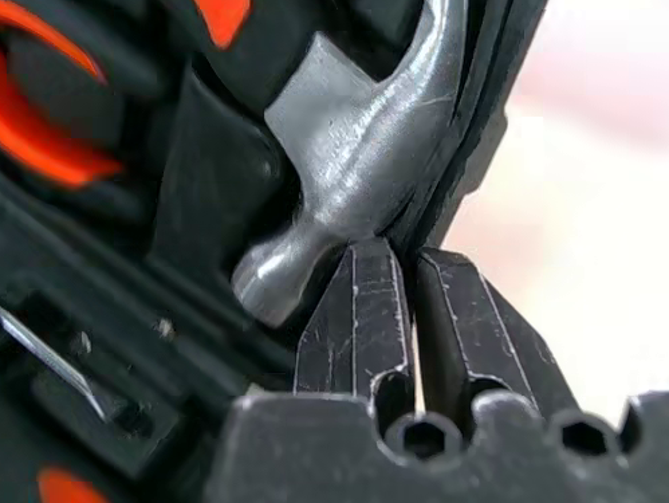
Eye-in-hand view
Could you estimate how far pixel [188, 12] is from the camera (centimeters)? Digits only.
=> 9
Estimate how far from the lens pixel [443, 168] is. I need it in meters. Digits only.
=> 0.09
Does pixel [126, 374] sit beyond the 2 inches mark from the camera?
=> yes
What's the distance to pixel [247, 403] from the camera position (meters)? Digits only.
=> 0.04
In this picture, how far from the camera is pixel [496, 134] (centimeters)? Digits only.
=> 9
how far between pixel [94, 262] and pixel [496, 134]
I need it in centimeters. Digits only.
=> 9
